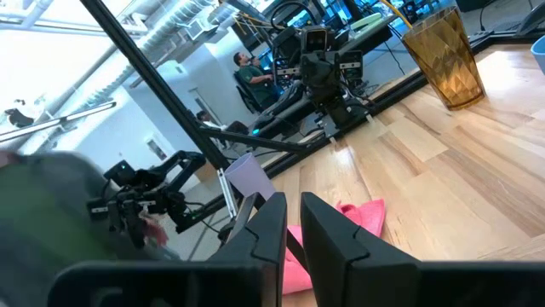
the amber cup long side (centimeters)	16.8
